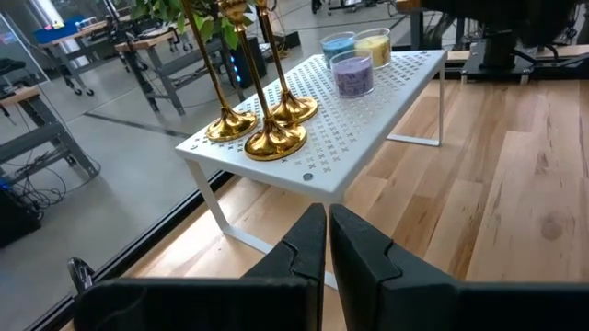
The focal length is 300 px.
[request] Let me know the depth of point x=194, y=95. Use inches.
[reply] around 150.0 inches
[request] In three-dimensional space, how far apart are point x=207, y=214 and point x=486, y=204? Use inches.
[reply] around 16.5 inches
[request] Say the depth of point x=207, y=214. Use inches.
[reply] around 20.0 inches
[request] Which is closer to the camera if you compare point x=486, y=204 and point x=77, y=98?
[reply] point x=486, y=204
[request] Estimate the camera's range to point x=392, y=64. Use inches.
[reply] around 16.6 inches
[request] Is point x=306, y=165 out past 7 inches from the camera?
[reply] yes
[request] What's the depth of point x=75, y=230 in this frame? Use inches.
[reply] around 82.4 inches
